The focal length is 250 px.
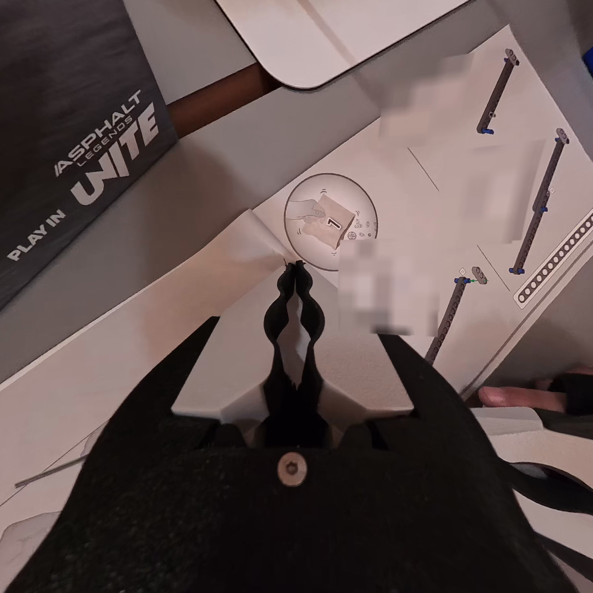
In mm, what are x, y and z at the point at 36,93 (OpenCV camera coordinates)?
(-83, -65, 79)

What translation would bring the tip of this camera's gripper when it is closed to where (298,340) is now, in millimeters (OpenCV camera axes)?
(1, 42, 2)

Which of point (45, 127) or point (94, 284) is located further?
point (94, 284)

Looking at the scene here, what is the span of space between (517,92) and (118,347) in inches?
13.55

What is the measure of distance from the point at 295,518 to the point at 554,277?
0.882 feet

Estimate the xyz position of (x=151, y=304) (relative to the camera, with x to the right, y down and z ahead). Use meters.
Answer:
(-0.079, 0.004, 0.136)

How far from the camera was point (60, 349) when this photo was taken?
127mm

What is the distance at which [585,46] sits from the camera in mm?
228

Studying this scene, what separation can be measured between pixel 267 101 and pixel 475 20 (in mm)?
194

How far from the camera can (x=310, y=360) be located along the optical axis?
7.9 centimetres

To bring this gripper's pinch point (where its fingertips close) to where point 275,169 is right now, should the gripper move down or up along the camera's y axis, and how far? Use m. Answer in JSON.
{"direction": "up", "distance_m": 0.067}

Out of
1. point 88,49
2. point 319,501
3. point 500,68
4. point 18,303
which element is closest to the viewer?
point 319,501

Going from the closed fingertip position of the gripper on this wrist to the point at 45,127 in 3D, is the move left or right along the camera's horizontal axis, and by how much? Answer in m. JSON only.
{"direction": "left", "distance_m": 0.088}

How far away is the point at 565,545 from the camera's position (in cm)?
12.0

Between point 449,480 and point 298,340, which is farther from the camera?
point 298,340

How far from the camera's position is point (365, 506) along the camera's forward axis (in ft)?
0.15

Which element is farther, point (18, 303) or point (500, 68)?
point (500, 68)

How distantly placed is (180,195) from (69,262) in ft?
0.23

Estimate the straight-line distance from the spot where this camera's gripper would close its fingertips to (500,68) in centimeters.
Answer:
24.2

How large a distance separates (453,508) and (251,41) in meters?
0.24

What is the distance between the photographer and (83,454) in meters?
0.13

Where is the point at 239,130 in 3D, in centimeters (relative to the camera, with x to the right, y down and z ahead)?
(-3.6, -10.5, 15.7)

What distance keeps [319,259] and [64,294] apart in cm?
14.2

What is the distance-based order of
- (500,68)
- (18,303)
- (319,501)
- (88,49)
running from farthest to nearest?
(500,68), (18,303), (88,49), (319,501)

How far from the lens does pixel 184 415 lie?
6.4 centimetres

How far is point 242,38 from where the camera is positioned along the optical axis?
0.16 metres

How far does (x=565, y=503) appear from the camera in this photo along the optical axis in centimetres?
12.0
